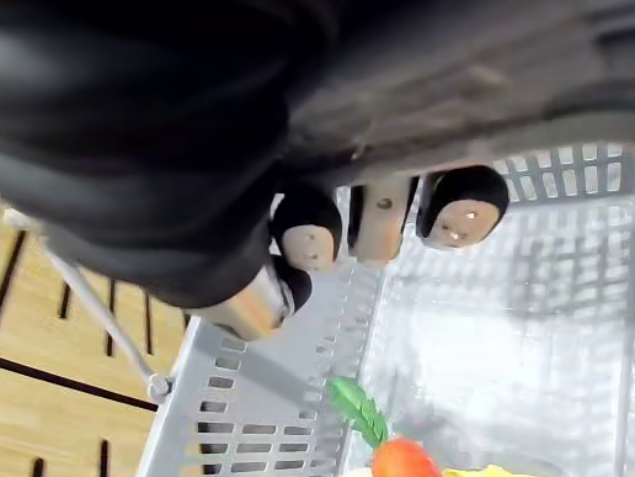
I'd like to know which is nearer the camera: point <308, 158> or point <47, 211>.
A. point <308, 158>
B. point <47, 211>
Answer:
B. point <47, 211>
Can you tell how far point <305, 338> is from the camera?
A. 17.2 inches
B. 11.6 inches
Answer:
B. 11.6 inches
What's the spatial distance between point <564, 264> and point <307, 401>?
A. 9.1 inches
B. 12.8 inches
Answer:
A. 9.1 inches
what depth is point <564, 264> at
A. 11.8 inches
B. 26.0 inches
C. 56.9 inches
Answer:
A. 11.8 inches
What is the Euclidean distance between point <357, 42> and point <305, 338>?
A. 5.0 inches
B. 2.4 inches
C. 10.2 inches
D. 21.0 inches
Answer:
C. 10.2 inches
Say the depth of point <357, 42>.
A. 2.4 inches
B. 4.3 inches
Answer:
A. 2.4 inches
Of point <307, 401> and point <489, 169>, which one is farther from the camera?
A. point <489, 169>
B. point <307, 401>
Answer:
B. point <307, 401>
